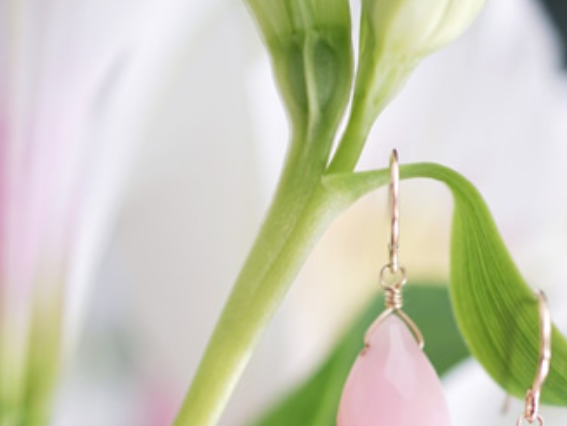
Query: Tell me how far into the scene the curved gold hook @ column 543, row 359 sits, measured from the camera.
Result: approx. 149 mm
